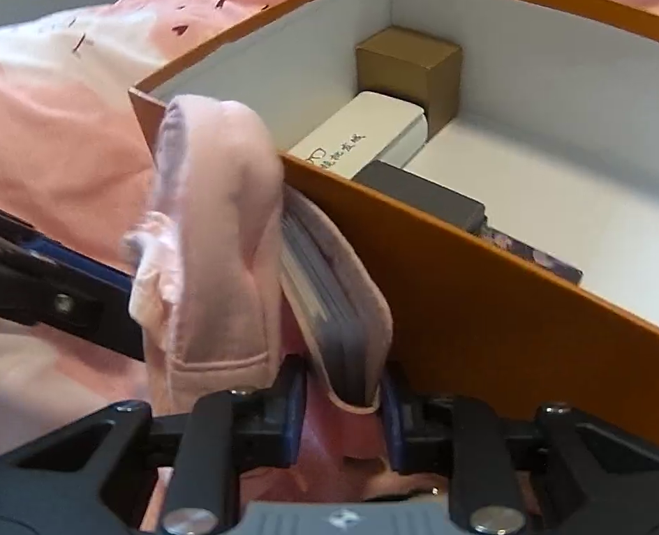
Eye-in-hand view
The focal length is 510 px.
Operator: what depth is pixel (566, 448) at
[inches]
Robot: I'd estimate 2.9 in.
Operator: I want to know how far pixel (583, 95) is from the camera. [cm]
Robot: About 29.1 cm from the camera.
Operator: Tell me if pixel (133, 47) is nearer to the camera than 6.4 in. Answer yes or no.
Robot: no
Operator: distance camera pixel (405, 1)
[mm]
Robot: 331 mm from the camera.
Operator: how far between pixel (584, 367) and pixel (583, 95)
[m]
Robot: The distance is about 0.228 m.
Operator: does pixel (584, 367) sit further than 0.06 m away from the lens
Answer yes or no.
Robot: yes
